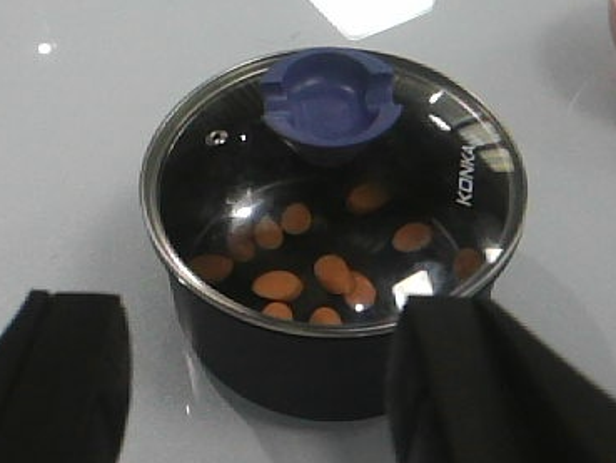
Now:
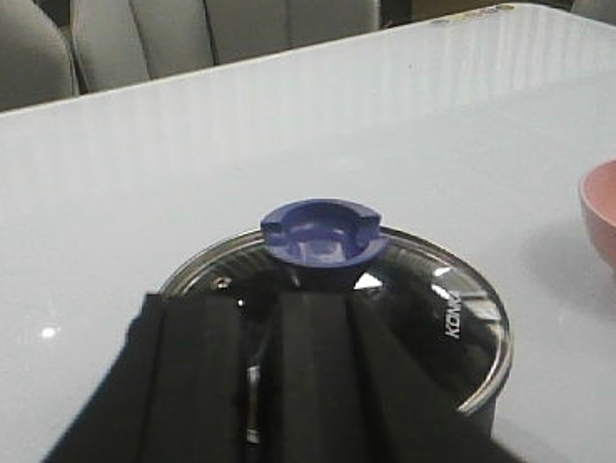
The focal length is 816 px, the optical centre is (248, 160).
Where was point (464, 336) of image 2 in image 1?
[476, 202]
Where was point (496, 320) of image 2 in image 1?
[509, 171]
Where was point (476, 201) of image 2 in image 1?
out of view
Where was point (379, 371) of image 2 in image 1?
on the gripper
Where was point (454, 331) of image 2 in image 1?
[466, 198]
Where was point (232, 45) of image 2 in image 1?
out of view
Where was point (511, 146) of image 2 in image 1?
out of view
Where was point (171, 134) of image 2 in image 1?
out of view
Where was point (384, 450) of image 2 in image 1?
on the gripper
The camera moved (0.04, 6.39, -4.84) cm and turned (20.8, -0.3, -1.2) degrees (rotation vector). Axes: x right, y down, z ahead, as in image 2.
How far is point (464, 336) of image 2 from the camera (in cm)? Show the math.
In image 1: (476, 202)
Lens distortion: small
Without the rotation = (476, 202) rotated by (-20.8, 0.3, 1.2) degrees = (498, 525)
Disparity in y = 525 - 336 = 189 px
Pixels from centre = 525 - 160 = 365 px
Depth = (focal length * move down - pixels from centre * move ahead) / disparity = (816 * 6.39 - 365 * (-4.84)) / 189 = (5214.24 - (-1766.6)) / 189 = 6980.84 / 189 = 36.9 cm
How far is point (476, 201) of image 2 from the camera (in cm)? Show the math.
In image 1: out of view, so can't triangulate
Estimated depth: about 66.5 cm
